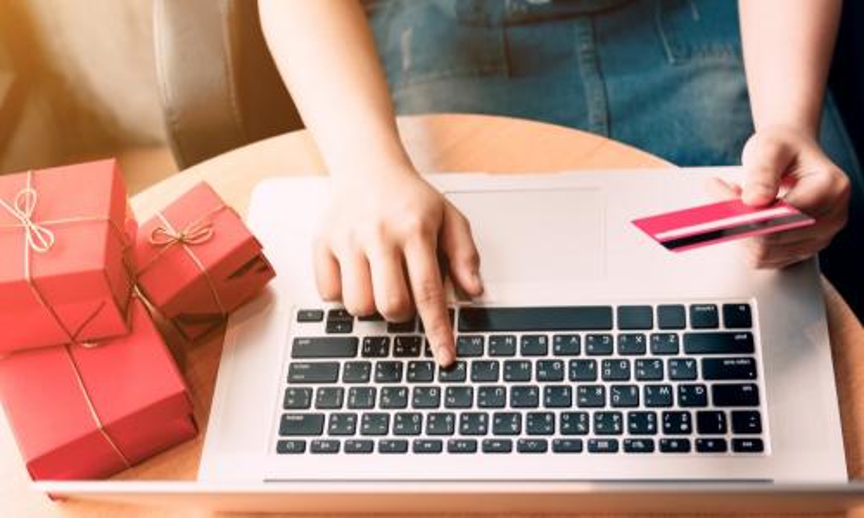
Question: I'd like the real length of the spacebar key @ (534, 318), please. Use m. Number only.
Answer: 0.084

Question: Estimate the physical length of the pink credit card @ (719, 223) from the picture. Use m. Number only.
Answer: 0.091

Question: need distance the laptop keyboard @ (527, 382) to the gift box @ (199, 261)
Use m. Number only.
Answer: 0.198

